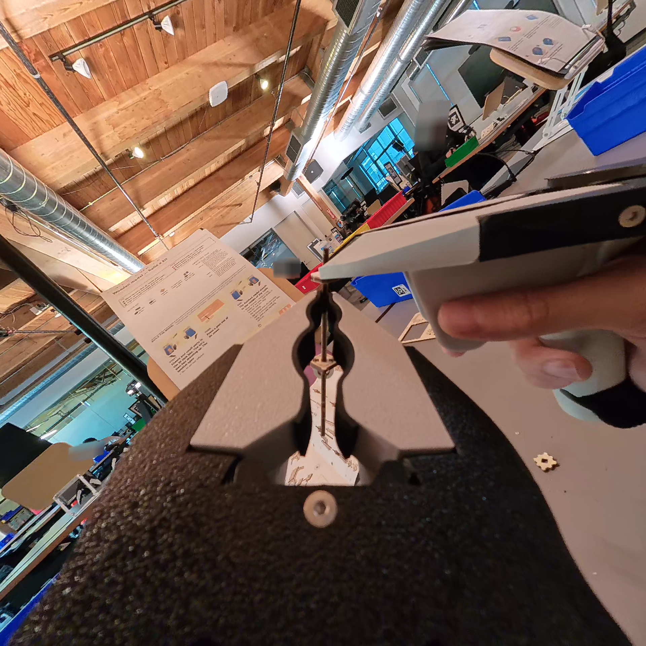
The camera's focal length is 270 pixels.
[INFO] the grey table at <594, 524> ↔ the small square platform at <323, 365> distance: 186 mm
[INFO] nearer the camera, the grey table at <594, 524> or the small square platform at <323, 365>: the small square platform
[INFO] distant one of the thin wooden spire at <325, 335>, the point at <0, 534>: the point at <0, 534>
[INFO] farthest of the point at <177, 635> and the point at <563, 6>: the point at <563, 6>
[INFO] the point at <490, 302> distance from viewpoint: 105 mm
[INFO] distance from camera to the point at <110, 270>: 4277 mm
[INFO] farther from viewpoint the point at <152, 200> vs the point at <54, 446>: the point at <152, 200>
